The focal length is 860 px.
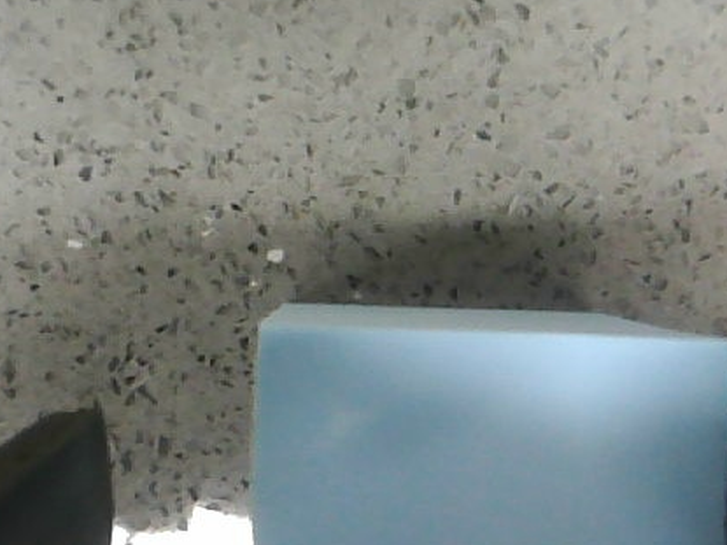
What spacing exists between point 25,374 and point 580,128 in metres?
0.12

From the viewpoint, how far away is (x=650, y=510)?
0.11 m

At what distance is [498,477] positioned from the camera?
0.11m

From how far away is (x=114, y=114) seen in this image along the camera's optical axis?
165 millimetres

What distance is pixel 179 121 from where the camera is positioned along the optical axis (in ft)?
0.54

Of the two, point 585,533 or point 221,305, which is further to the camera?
point 221,305

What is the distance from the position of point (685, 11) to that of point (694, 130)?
24 mm

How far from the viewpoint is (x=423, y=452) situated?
10.7 cm

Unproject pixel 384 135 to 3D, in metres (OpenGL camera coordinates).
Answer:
(0.004, 0.027, -0.167)

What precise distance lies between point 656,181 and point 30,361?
12.5 centimetres

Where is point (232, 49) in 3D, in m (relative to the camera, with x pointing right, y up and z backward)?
(-0.025, 0.043, -0.166)

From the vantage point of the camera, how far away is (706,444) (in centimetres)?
10.8

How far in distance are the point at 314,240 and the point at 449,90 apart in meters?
0.04

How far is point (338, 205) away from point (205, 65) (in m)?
0.04

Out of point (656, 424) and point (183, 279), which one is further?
point (183, 279)

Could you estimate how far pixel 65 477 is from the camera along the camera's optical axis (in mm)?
92

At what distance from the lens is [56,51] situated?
0.17 meters

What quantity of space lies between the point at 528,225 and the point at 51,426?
0.332 feet

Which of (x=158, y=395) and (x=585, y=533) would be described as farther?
(x=158, y=395)

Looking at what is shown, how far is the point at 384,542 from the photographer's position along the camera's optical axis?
0.11 meters

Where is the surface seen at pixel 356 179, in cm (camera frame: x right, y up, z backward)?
(-0.1, 1.8, -16.7)
